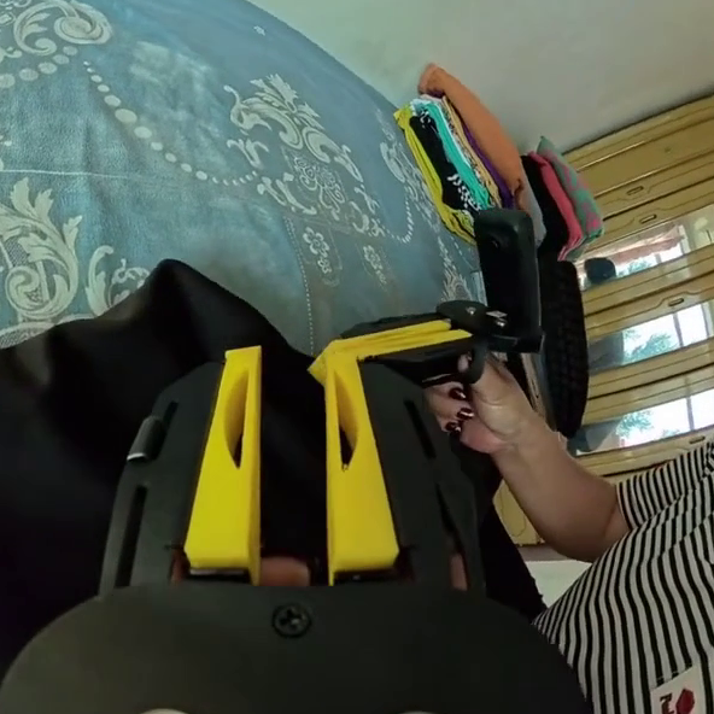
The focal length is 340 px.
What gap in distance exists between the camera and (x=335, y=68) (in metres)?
0.616

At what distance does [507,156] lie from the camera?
28.44 inches

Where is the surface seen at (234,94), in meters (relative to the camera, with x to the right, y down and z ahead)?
(-0.135, -0.328, 0.328)

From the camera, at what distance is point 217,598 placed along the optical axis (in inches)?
1.79

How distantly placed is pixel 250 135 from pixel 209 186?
119mm

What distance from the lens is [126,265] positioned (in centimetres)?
19.3

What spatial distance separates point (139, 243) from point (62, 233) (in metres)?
0.058

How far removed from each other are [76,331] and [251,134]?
0.318m

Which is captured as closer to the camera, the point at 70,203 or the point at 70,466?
the point at 70,466

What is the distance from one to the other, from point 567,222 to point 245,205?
120.9 centimetres

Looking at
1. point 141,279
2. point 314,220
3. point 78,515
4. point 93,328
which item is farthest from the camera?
point 314,220

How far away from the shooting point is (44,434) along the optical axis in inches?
4.26

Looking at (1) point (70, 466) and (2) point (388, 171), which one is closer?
(1) point (70, 466)

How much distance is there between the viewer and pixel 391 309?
0.460 m

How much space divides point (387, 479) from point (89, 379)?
151 mm

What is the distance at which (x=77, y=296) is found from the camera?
0.162 metres

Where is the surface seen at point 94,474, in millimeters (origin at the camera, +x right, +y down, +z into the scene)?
(-120, 56, 120)

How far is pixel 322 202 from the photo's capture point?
0.405 m

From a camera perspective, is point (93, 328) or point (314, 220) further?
point (314, 220)

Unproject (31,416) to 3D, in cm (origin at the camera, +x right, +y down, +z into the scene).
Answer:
(-14.7, 2.7, 10.6)

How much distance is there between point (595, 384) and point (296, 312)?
1654 millimetres

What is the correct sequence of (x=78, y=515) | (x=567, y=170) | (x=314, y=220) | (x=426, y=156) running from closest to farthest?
(x=78, y=515) → (x=314, y=220) → (x=426, y=156) → (x=567, y=170)

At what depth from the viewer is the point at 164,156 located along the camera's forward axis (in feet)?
0.773
